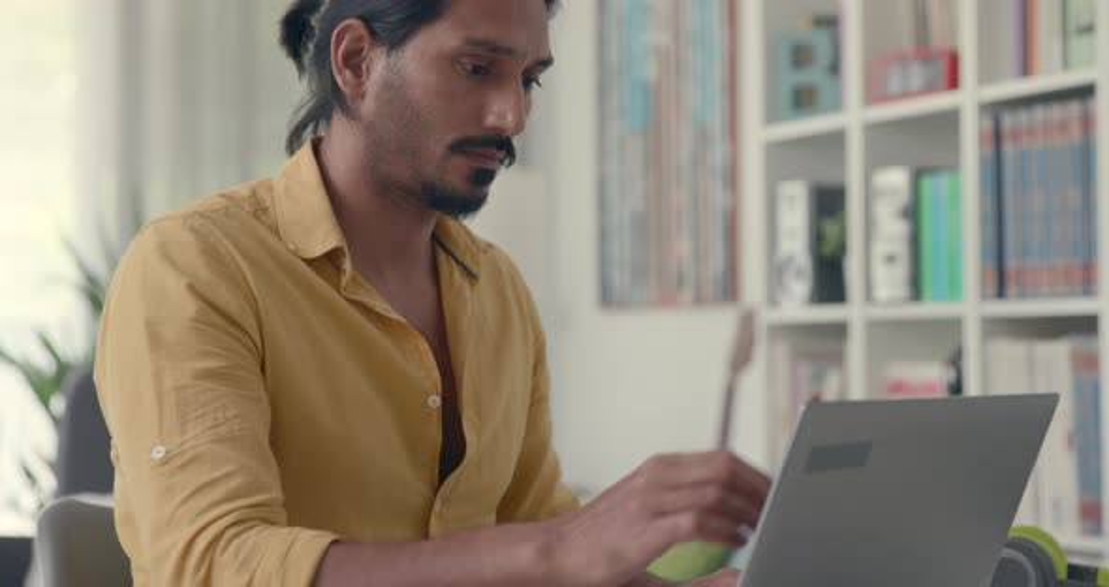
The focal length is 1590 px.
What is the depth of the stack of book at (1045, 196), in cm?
247.7
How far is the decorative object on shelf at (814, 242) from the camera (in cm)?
298.0
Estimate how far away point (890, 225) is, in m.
2.760
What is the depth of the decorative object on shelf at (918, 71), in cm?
277.1
